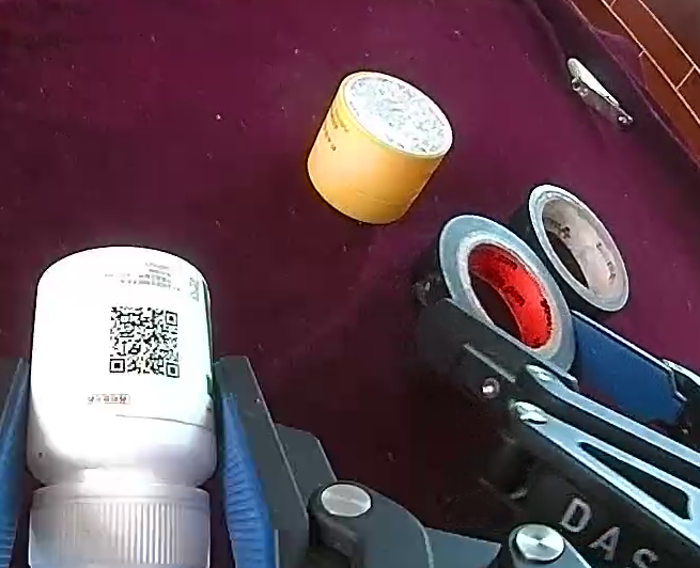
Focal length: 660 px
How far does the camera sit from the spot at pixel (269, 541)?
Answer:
8.0cm
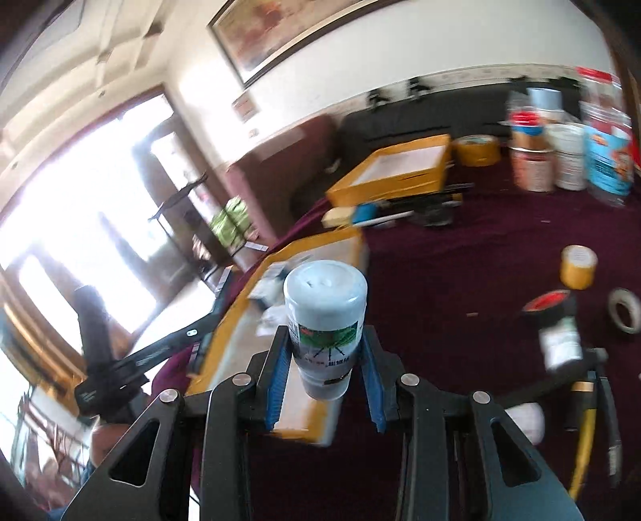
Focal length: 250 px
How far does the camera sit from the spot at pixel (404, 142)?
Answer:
134.2cm
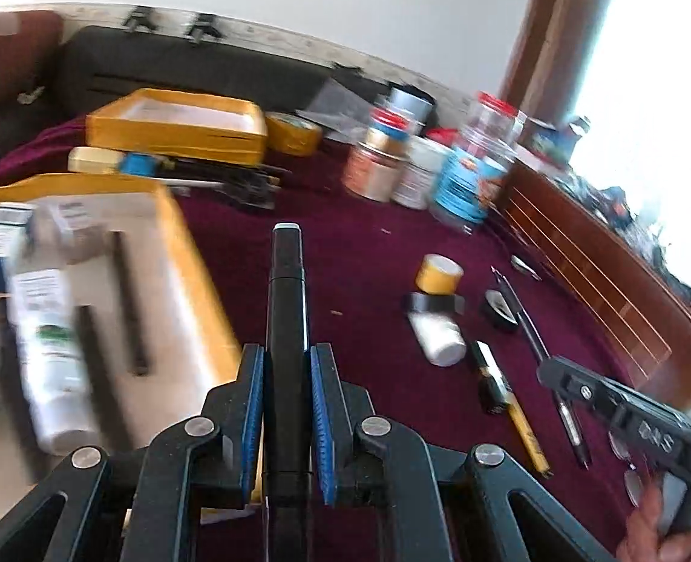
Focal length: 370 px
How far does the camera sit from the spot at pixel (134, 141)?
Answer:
38.6cm
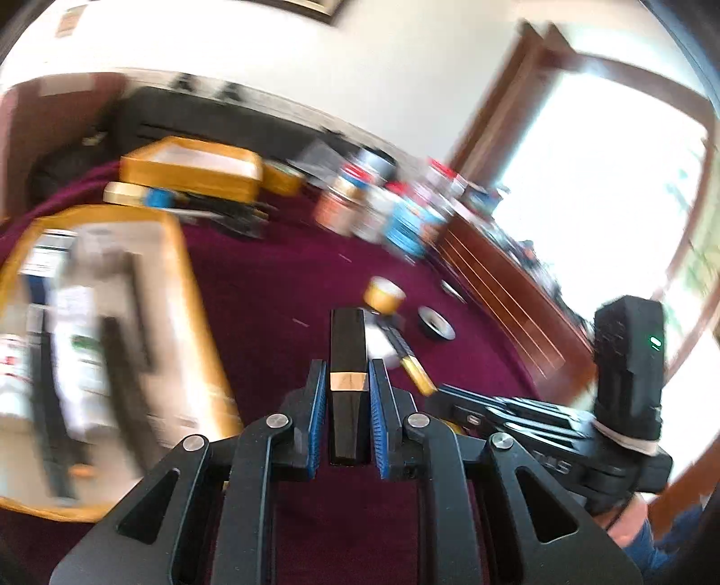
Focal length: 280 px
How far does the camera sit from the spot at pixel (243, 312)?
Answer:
27.7cm
